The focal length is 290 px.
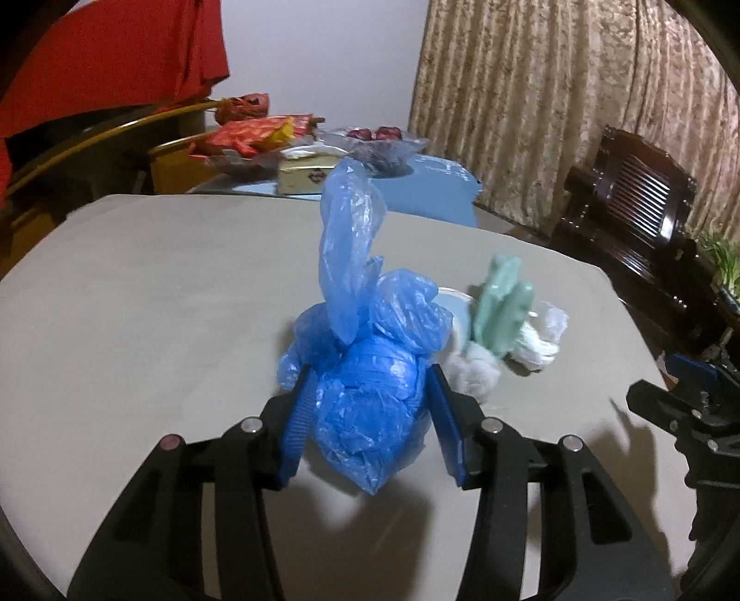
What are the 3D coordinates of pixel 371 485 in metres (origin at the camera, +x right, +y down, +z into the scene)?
(-0.001, 0.078, 0.104)

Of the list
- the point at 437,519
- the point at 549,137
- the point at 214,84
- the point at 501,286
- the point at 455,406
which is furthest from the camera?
the point at 549,137

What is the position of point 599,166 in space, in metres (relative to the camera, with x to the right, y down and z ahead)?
(1.312, -0.795, 1.104)

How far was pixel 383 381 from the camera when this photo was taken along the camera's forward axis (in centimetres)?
11.2

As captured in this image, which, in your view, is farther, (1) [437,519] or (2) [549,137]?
(2) [549,137]

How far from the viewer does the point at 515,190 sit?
1796 mm

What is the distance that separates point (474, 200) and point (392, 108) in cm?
100.6

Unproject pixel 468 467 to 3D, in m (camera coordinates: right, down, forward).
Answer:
(0.026, 0.044, 0.064)

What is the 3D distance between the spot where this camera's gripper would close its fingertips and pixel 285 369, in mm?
45

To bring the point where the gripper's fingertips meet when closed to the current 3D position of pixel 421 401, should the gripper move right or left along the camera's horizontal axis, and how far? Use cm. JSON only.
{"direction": "right", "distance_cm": 2.1}

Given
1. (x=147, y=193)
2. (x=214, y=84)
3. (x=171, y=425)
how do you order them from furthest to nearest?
(x=147, y=193) > (x=214, y=84) > (x=171, y=425)

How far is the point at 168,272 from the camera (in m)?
0.261

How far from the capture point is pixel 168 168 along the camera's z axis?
2.506 feet

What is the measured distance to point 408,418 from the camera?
0.353 feet

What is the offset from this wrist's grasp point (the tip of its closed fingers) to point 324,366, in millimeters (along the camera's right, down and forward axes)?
(-21, -7, -9)

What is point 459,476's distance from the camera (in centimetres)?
6.5

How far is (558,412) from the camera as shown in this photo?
17.5 cm

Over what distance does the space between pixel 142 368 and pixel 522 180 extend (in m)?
2.219

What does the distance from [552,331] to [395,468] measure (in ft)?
0.533

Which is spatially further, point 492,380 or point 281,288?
point 281,288

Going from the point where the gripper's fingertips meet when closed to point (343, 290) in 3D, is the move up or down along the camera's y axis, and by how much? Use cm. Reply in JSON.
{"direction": "up", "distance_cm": 3.9}

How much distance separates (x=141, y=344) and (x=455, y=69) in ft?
8.129

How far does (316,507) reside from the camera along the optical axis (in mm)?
121

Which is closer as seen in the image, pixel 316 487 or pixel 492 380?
pixel 316 487

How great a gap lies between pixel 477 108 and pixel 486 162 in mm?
446

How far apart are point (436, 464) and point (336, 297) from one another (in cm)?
11.8

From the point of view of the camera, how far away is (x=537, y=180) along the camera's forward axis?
1.645 metres
